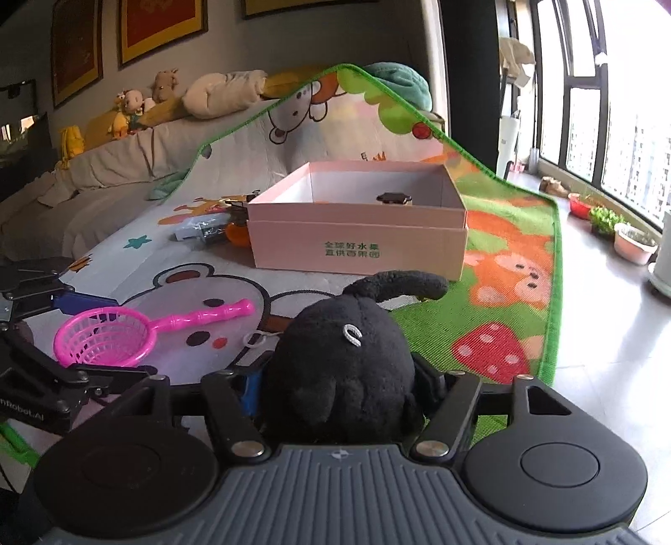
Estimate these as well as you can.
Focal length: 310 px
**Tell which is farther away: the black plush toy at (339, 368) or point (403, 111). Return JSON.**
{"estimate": "point (403, 111)"}

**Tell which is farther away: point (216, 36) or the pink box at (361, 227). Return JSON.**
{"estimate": "point (216, 36)"}

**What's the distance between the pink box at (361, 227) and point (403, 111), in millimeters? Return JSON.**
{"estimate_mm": 504}

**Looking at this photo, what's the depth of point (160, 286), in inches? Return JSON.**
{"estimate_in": 11.6}

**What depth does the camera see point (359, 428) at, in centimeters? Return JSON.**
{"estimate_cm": 9.0}

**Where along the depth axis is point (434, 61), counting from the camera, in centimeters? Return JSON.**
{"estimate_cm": 77.1}

